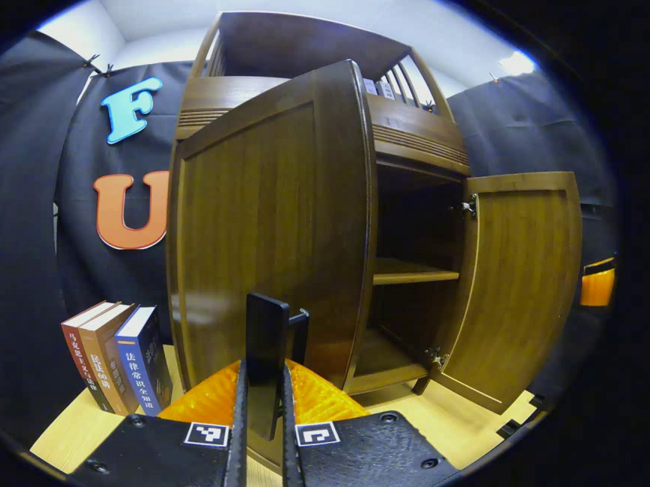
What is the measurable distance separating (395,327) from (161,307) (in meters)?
0.762

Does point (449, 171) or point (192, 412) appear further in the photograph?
point (449, 171)

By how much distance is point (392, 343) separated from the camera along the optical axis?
2.165 feet

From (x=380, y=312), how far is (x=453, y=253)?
390 millimetres

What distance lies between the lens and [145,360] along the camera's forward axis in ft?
0.860

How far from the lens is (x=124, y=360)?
0.764 feet

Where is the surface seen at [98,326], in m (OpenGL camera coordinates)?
(-0.345, -0.148, -0.229)

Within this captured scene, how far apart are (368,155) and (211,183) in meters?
0.172

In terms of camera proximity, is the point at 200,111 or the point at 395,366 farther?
the point at 395,366

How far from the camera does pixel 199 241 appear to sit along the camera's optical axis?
0.780ft

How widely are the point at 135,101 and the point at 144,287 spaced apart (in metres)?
0.804

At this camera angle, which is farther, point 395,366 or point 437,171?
point 395,366

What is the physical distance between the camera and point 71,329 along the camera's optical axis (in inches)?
7.58

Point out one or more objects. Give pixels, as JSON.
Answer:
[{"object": "pale wooden floor", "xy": [465, 433]}]

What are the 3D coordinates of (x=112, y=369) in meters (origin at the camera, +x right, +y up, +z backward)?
(-0.352, -0.255, -0.238)

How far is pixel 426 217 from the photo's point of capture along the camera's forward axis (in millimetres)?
573

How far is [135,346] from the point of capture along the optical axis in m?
0.244

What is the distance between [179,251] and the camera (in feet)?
0.879
